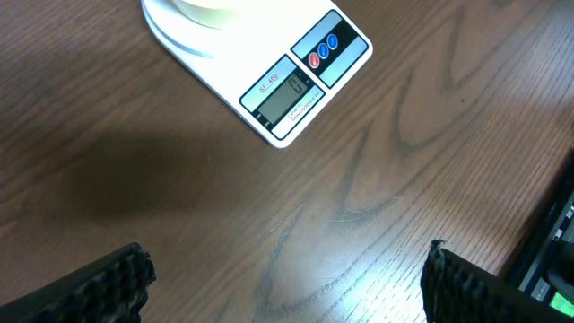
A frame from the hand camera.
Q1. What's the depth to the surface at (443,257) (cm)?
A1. The range from the camera to the surface at (443,257) is 8.9 cm.

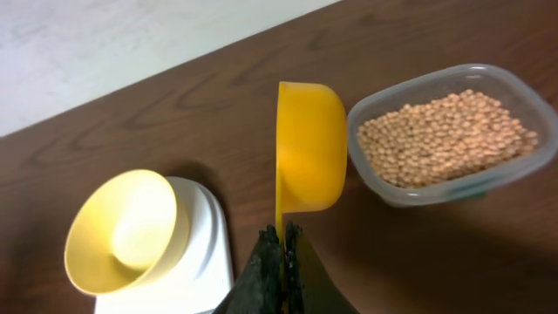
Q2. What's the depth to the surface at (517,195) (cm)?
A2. The range from the camera to the surface at (517,195) is 26.3 cm.

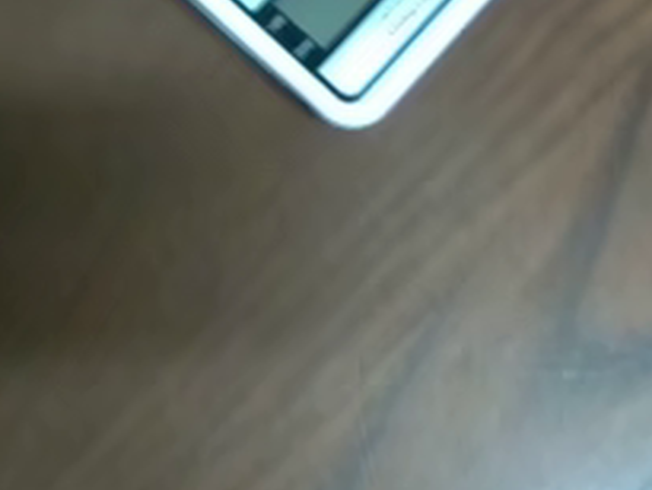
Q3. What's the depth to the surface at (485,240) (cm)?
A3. The range from the camera to the surface at (485,240) is 29.5 cm.

